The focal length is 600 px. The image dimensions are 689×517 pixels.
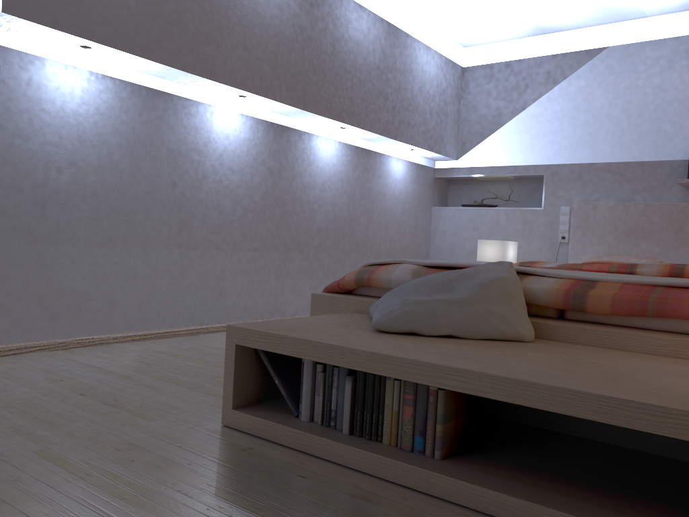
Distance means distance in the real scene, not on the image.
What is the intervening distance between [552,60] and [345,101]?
1.98 m

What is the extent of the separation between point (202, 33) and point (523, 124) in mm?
2979

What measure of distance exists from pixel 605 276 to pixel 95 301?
228 cm

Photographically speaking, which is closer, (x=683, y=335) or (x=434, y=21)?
(x=683, y=335)

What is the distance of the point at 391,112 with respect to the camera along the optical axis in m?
4.47

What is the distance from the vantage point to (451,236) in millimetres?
5403

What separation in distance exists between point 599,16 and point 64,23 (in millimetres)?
3774

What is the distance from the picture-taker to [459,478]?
1.34m

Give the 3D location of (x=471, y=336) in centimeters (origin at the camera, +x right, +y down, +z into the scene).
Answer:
(37, 23, 176)

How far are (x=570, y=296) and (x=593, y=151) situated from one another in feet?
10.5

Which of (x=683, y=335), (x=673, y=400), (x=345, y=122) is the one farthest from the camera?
(x=345, y=122)

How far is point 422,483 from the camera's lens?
1383mm

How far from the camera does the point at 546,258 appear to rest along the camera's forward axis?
16.0 feet

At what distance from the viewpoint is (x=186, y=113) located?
3256 mm

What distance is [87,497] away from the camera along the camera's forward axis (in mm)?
1262

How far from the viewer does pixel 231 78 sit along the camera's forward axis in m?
3.21

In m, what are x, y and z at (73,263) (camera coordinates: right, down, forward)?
(-1.27, 0.02, 2.80)

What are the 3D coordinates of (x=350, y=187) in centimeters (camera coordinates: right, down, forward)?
(4, -53, 449)

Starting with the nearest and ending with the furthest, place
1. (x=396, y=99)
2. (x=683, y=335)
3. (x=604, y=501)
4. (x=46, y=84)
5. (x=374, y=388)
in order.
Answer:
(x=604, y=501)
(x=374, y=388)
(x=683, y=335)
(x=46, y=84)
(x=396, y=99)

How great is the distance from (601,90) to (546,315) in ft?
10.9

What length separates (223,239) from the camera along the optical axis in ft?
11.6

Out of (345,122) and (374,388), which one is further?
(345,122)

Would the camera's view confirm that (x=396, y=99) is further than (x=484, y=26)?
No
